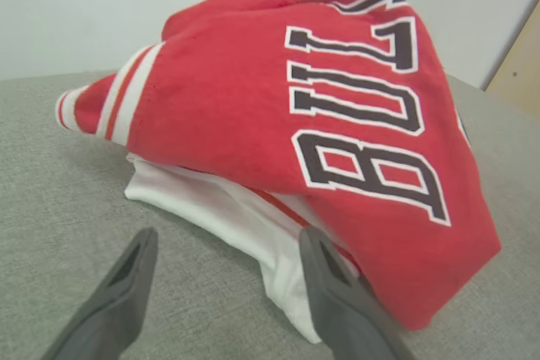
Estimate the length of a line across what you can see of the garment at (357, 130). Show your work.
True size ≈ 19.4 cm
Edge pixels: (168, 19), (487, 207)
Apparent size = √((487 - 168)² + (207 - 19)²) = 370 px
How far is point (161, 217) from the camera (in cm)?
18.5
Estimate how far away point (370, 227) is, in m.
0.137
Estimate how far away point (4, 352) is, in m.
0.127
